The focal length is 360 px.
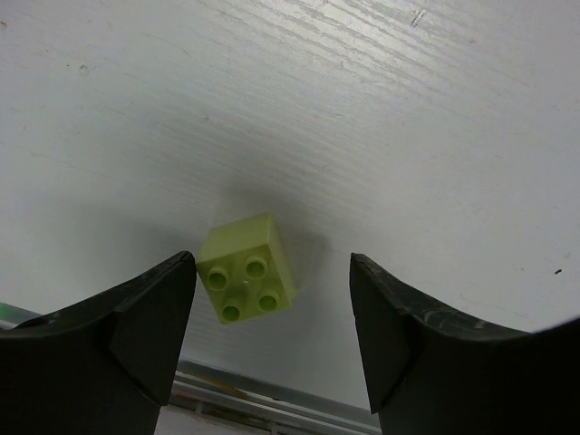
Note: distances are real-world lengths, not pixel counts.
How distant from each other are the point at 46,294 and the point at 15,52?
12.0 cm

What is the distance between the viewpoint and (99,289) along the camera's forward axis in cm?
19.0

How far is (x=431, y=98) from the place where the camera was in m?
0.159

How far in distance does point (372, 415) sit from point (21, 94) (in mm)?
263

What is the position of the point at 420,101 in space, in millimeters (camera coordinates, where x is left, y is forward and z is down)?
(-62, 160, -54)

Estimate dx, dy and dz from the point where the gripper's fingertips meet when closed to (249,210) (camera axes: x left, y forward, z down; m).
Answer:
(0.011, 0.027, -0.022)

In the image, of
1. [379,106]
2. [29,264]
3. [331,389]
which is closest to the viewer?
[379,106]

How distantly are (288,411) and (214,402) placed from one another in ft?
0.159

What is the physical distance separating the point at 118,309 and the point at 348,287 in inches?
5.16

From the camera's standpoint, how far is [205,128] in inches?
6.40

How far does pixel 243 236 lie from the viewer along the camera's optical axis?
0.154 metres

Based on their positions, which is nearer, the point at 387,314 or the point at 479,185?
the point at 387,314

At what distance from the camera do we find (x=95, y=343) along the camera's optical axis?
0.073 metres

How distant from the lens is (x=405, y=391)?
0.079 metres

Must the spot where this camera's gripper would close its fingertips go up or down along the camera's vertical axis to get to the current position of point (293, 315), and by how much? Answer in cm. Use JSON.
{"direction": "down", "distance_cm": 3.6}

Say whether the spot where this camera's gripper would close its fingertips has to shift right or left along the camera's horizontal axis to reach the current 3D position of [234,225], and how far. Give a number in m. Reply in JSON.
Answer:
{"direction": "left", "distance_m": 0.018}

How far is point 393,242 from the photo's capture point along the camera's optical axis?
0.601 feet

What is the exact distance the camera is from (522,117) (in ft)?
0.534

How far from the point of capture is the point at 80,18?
0.481 ft

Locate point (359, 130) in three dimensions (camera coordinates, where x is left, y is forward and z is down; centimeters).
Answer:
(-3.5, 16.4, -4.2)

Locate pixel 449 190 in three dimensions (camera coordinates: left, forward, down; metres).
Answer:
(-0.082, 0.174, -0.015)

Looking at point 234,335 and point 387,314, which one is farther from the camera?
point 234,335

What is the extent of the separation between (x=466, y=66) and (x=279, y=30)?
0.083 m

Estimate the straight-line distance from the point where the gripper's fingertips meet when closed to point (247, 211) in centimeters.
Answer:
3.7

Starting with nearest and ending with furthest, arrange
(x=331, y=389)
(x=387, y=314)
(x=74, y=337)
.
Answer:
(x=74, y=337) → (x=387, y=314) → (x=331, y=389)

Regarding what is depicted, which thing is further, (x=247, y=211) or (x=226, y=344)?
(x=226, y=344)

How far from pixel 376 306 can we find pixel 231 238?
0.075 metres
